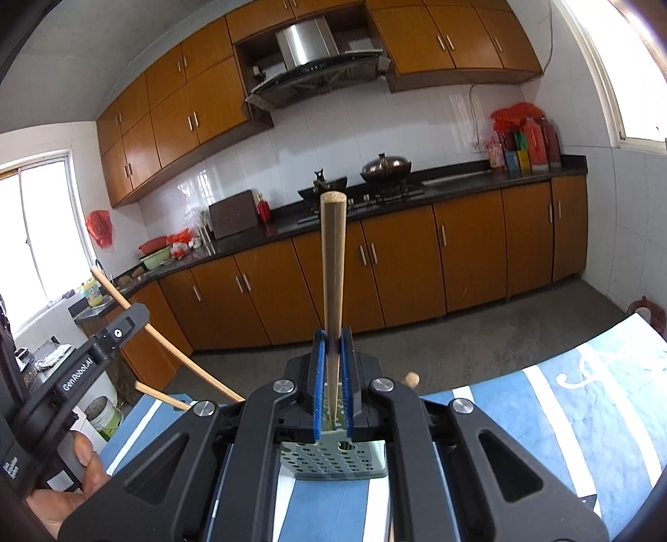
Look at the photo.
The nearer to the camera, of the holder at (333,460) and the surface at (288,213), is the holder at (333,460).
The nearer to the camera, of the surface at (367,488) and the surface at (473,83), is the surface at (367,488).
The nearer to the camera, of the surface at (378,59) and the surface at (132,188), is the surface at (378,59).
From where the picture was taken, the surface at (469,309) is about 1.52m away.
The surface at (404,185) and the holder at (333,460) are 1.52m apart.
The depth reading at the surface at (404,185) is 1.49m.
